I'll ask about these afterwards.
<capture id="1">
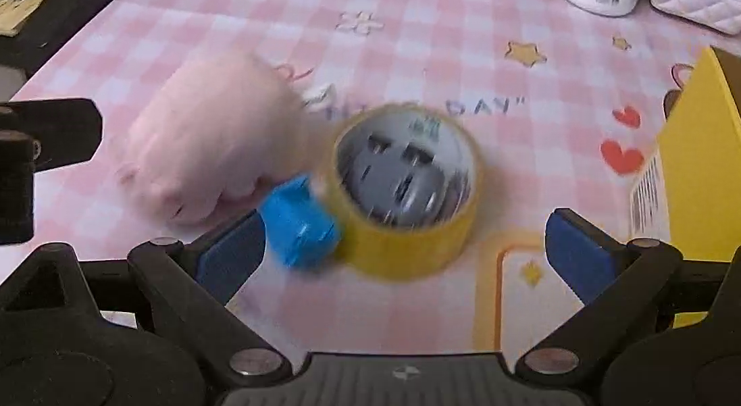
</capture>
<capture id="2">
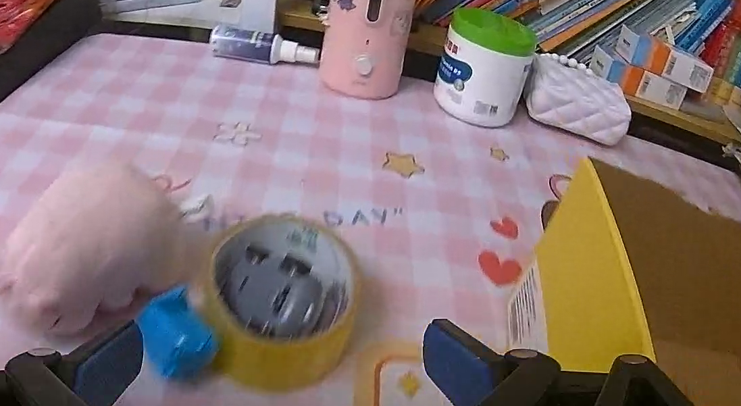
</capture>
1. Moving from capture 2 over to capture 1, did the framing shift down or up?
down
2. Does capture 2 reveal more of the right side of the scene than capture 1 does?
yes
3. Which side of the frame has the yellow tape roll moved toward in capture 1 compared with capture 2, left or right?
right
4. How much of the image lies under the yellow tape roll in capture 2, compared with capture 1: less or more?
less
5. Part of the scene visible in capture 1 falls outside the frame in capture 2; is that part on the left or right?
left
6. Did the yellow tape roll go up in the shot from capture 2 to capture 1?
yes
